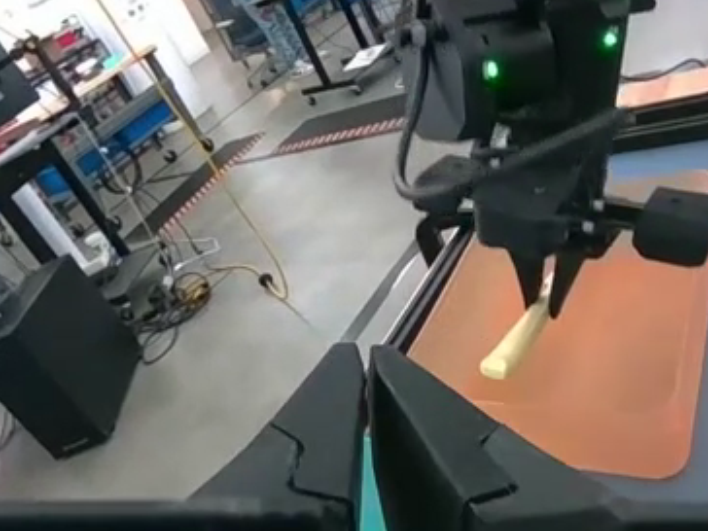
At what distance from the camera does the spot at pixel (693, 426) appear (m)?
0.41 metres.

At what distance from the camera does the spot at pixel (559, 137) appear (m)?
0.37 metres.

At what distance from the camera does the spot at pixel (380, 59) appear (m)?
4.66 metres.

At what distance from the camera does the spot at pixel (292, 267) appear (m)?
2.87 metres.

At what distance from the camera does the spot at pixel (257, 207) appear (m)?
3.67 metres.

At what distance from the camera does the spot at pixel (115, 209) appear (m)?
3.90 metres.

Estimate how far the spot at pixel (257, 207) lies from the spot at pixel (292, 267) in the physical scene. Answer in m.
0.92 metres.

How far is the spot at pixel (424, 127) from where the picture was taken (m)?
0.35 metres.

